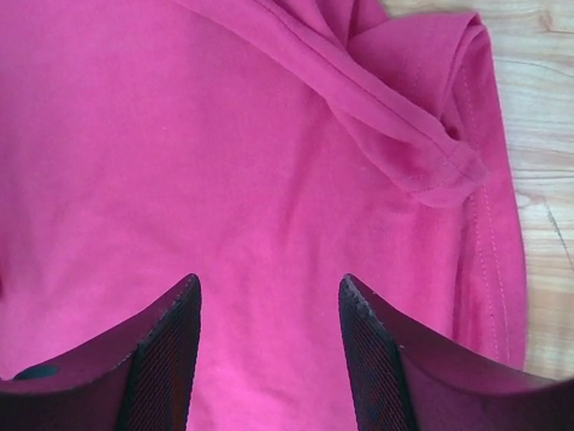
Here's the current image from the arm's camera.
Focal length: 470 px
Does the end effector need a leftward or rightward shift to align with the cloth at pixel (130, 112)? Left.
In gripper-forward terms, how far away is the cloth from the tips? 5.1 inches.
